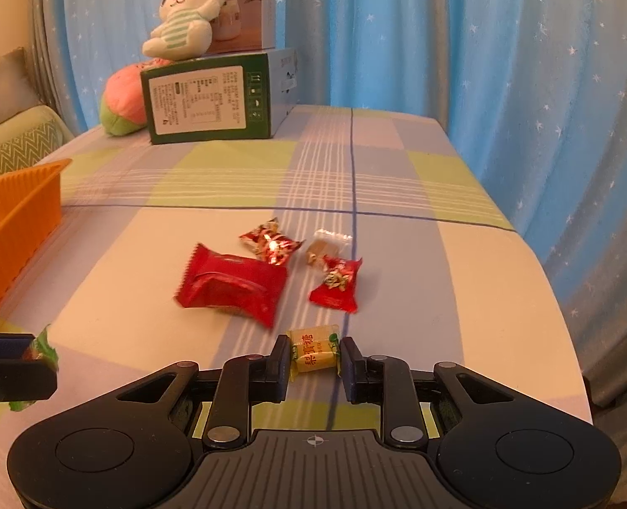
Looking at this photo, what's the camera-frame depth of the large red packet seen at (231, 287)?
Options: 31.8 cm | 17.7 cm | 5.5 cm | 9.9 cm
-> 17.7 cm
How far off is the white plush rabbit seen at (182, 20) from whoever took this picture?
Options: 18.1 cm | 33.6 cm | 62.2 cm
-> 33.6 cm
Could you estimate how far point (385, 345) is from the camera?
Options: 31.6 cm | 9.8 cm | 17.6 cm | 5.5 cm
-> 17.6 cm
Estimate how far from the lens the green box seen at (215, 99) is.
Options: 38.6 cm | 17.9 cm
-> 38.6 cm
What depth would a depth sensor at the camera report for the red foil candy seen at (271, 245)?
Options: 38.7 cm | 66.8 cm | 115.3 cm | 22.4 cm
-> 22.4 cm
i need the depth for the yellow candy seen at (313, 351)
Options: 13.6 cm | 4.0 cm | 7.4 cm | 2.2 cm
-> 13.6 cm
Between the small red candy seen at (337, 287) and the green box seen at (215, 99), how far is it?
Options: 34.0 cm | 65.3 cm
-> 34.0 cm
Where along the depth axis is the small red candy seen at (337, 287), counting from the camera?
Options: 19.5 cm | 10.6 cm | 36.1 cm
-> 19.5 cm
